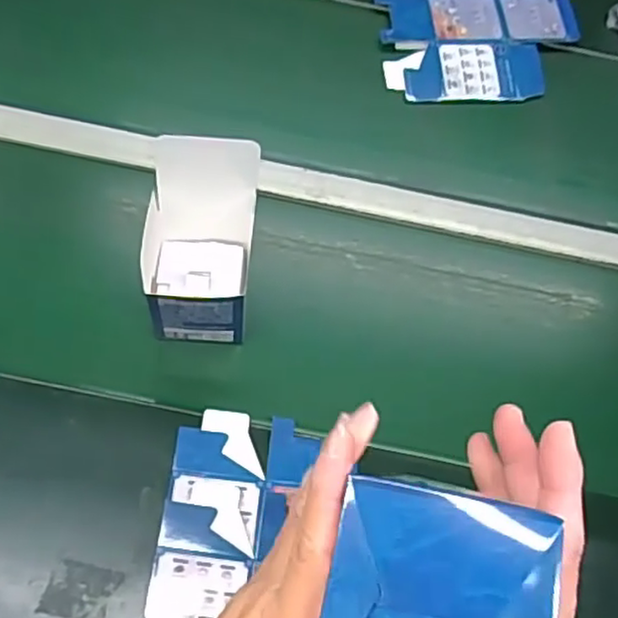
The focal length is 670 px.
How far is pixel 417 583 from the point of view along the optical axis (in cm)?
23.4

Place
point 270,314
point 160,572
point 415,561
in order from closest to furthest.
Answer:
point 415,561 < point 160,572 < point 270,314

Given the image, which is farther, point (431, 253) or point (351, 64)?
point (351, 64)

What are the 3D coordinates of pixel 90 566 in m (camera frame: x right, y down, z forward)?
(-0.176, 0.208, 0.524)

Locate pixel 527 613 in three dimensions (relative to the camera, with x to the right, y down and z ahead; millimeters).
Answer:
(76, 106, 227)

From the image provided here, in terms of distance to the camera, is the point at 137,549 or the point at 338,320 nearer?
the point at 137,549

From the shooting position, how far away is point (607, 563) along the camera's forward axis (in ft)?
1.897

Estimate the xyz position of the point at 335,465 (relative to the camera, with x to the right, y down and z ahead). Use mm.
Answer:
(10, 58, 243)

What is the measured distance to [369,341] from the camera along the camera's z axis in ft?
2.188

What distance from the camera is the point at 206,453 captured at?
1.872ft

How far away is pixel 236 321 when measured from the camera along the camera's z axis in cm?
58.6

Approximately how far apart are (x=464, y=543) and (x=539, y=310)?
495 millimetres

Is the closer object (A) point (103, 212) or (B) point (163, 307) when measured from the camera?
(B) point (163, 307)

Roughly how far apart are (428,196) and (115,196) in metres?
0.326

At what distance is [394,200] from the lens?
71.7 centimetres

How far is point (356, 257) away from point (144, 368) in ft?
0.804

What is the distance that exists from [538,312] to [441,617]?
506 millimetres

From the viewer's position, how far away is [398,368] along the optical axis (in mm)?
667

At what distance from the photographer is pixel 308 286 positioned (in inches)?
26.40

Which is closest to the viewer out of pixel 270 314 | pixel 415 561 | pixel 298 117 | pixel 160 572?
pixel 415 561

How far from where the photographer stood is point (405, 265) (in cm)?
68.4

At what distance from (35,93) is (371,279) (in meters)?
0.426

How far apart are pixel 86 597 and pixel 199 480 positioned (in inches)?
4.97
